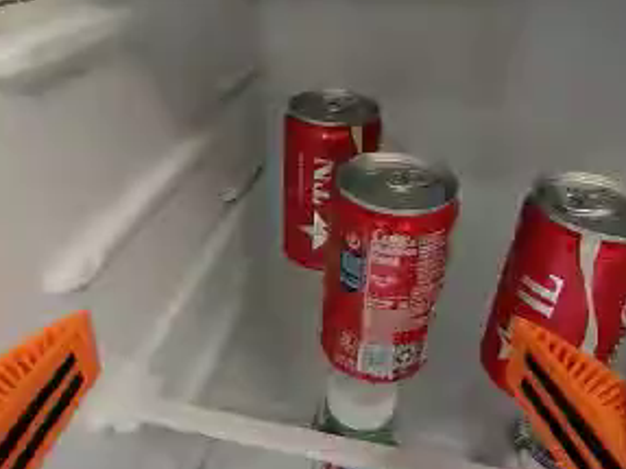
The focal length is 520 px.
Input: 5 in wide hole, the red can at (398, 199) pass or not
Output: yep
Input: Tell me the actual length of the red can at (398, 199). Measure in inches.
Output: 4.3
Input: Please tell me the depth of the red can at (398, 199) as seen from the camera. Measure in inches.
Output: 8.6
